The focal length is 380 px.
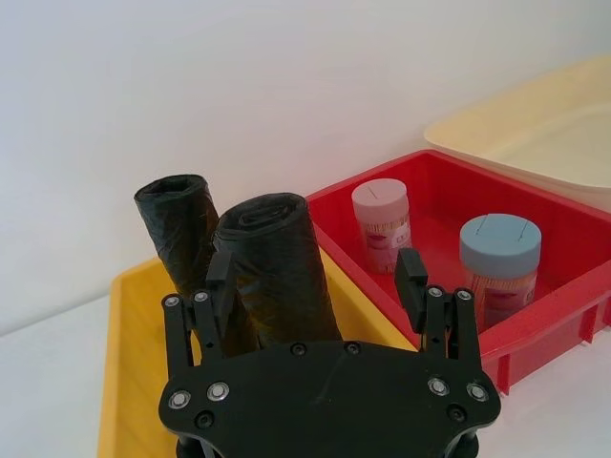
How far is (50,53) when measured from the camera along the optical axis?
331 mm

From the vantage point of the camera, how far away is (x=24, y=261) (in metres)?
0.387

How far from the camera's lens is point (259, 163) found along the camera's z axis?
452mm

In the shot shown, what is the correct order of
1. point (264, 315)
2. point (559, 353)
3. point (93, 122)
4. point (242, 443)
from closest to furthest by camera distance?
point (242, 443) < point (264, 315) < point (559, 353) < point (93, 122)

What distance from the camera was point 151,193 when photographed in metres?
0.249

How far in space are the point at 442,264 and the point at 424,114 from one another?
259 mm

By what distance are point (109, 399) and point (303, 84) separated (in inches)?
14.47

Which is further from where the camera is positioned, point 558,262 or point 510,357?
point 558,262

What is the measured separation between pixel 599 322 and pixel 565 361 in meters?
0.035

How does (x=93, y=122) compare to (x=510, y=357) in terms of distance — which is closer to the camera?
(x=510, y=357)

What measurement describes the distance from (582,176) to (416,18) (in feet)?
0.924

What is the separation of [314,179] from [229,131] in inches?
5.06

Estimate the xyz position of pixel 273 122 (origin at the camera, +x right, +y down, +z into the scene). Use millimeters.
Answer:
(-37, -127, 442)

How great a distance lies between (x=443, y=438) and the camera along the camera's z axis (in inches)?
3.73

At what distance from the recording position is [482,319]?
27.7 centimetres

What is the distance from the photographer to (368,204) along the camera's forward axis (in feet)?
1.094

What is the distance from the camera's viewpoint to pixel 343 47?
44.6 cm

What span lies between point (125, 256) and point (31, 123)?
16.1cm

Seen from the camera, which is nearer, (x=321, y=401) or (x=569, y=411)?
(x=321, y=401)

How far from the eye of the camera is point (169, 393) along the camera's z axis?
0.353 feet

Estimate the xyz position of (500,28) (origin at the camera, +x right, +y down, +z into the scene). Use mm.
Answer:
(267, -276, 507)

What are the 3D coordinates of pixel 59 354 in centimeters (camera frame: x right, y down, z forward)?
(-24.9, 12.6, 37.8)

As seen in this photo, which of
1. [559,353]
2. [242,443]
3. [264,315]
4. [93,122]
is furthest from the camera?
[93,122]
